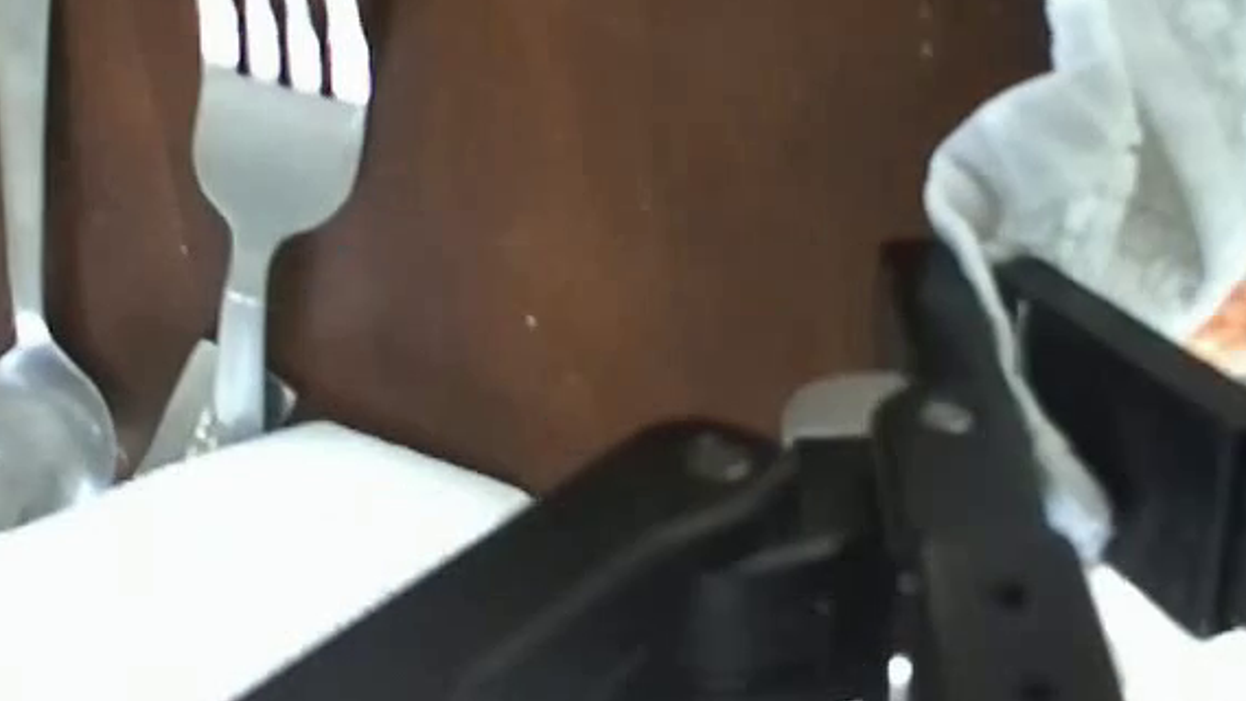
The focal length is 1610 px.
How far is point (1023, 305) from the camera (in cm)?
15.6
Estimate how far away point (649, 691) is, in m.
0.12
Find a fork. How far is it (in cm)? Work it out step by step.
Pixel: (283, 106)
Edge pixels: (195, 172), (354, 185)
Size in the image = sqrt((354 - 195)^2 + (185 - 172)^2) = 160 px
Real size ≈ 2.7 cm
Distance = focal length * real size / size in the image = 1610 * 2.7 / 160 = 27.2 cm
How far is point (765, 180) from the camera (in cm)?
24.8
